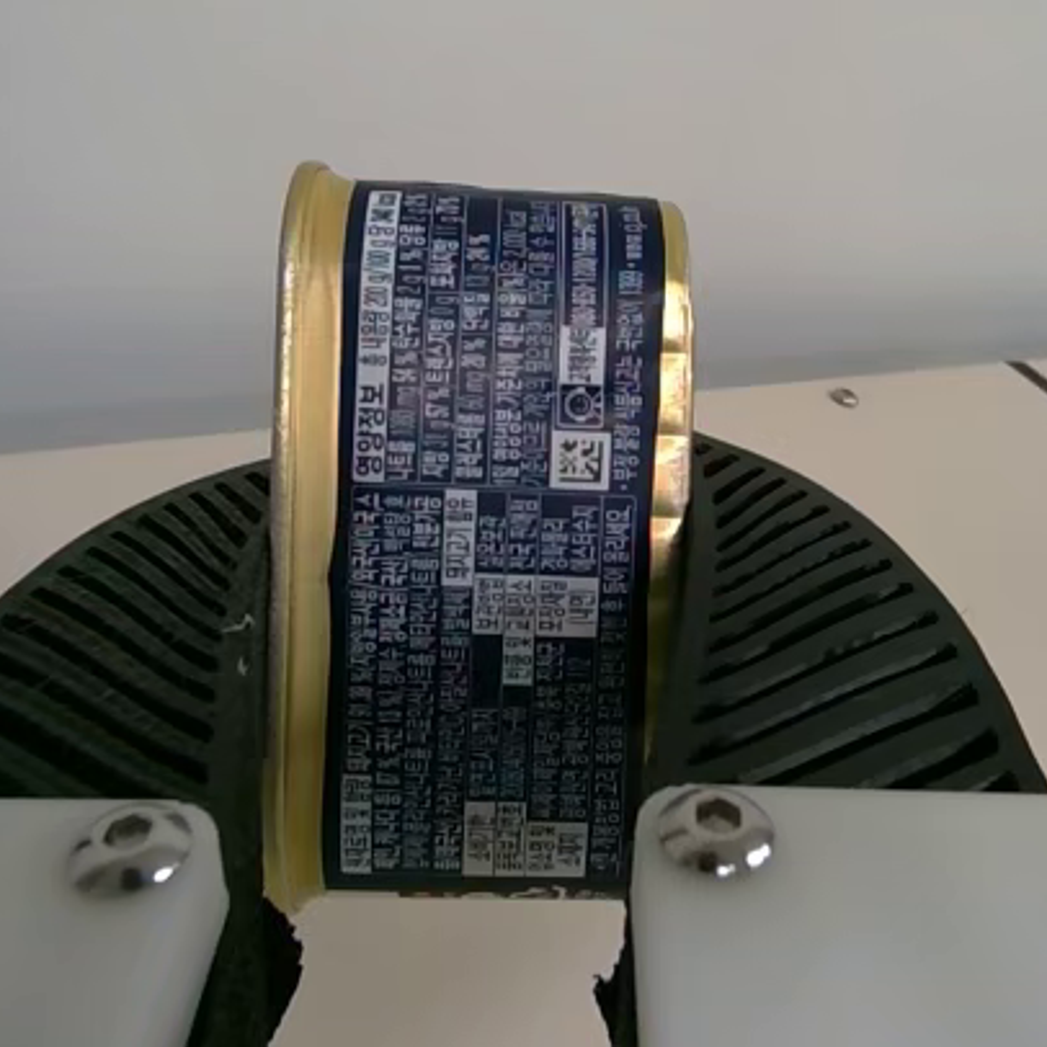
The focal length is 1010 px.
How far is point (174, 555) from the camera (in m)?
0.107
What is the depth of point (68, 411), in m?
0.392
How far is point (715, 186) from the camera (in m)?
0.486
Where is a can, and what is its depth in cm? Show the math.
Location: (483, 346)
Edges: (464, 889), (490, 191)
Size in the image = sqrt((490 - 464)^2 + (889 - 191)^2) = 698 px
Actual size ≈ 7.8 cm
Depth = focal length * actual size / size in the image = 1010 * 7.8 / 698 = 11.3 cm
